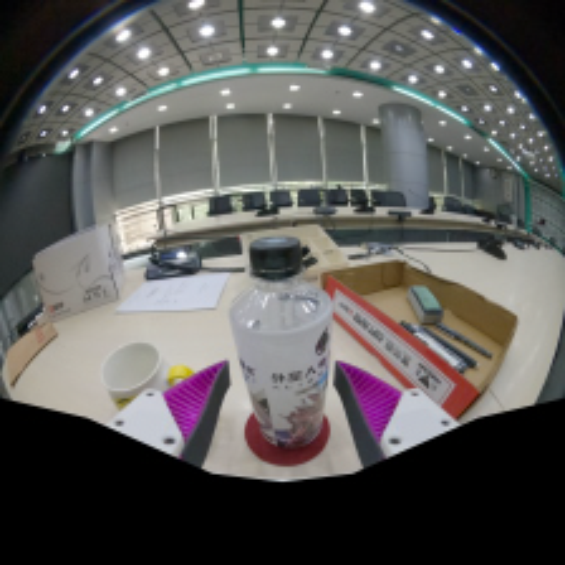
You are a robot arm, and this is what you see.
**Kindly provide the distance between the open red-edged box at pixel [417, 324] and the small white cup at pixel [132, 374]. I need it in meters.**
0.45 metres

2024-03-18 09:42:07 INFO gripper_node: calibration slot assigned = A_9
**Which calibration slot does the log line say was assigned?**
A_9

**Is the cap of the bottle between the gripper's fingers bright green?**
No, it's black.

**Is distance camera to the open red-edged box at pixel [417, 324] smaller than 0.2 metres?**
no

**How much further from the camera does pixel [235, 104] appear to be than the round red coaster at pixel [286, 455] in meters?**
3.27 metres

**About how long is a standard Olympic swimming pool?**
50 metres

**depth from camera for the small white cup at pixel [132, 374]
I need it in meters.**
0.20 metres

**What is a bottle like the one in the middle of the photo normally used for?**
Holding a drink

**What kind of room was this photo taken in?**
It looks like a large conference room with long tables and rows of chairs.

